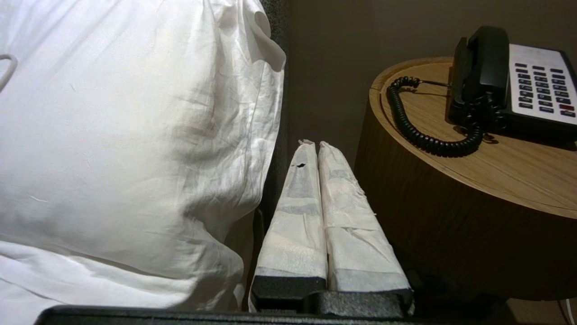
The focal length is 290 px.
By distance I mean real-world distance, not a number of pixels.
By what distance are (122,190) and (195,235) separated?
0.069 metres

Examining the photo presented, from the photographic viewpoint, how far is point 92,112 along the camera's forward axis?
0.848ft

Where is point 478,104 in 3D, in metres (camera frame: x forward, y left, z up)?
(0.360, -0.233, 0.076)

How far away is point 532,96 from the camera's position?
37.4cm

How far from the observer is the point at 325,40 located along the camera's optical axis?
640mm

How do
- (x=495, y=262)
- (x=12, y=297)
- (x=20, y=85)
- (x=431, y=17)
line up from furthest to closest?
(x=431, y=17)
(x=495, y=262)
(x=20, y=85)
(x=12, y=297)

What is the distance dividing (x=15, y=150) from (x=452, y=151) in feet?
1.387

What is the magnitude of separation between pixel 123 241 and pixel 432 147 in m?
0.327

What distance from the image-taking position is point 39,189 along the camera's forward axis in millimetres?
229

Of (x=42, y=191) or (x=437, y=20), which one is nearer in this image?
(x=42, y=191)

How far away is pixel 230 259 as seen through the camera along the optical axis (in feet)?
0.998

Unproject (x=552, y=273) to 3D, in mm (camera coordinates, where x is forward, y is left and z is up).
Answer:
(317, -285, -117)

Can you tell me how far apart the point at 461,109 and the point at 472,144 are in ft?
0.202

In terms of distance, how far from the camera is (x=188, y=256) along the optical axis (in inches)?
9.65

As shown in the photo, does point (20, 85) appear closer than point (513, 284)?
Yes

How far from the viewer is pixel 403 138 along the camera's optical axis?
0.361m

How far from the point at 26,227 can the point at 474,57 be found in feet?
1.850

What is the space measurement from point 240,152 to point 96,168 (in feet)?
0.499

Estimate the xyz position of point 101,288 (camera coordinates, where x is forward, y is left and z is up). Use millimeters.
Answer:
(228, 149, -96)

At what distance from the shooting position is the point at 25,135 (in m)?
0.243

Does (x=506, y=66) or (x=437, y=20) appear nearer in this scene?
(x=506, y=66)

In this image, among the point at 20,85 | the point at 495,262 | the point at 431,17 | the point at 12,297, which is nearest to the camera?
the point at 12,297

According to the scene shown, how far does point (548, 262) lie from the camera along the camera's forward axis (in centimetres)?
30.6
